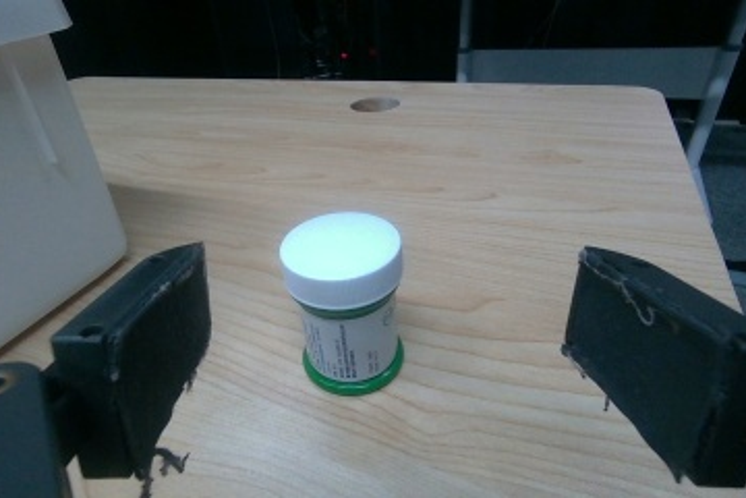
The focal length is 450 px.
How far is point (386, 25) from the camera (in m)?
1.752
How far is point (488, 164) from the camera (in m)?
0.311
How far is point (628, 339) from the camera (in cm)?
7.7
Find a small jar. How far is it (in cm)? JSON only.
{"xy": [342, 247], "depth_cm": 14.6}
